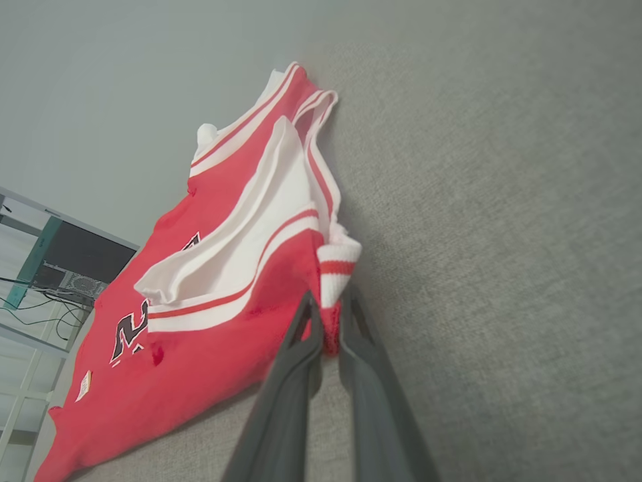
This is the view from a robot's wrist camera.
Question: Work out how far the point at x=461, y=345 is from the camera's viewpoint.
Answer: 94 mm

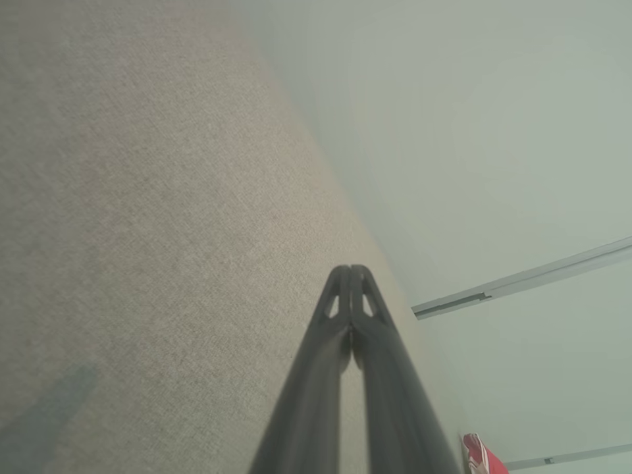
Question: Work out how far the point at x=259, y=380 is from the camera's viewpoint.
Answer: 214 mm

